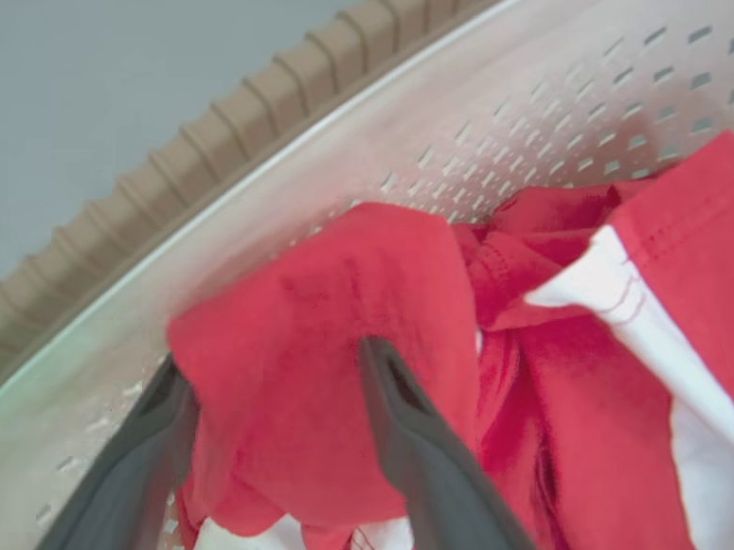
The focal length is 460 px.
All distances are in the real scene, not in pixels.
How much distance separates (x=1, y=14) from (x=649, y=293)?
15.40 inches

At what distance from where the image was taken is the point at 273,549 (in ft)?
0.51

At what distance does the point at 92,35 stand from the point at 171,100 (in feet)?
0.24

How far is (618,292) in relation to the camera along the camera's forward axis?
0.11 meters

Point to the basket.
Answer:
(218, 127)

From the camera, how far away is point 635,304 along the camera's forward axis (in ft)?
0.38

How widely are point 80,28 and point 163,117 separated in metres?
0.09

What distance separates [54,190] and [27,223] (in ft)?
0.09

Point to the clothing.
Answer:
(730, 270)

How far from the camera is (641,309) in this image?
0.12m

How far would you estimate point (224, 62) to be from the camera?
287mm

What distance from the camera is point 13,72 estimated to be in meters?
0.27

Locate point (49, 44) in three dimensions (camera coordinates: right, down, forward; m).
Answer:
(-0.204, -0.152, 0.279)

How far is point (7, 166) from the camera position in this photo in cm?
25.9

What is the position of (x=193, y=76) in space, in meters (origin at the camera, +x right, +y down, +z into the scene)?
(-0.108, -0.124, 0.284)

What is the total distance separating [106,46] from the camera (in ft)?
0.93
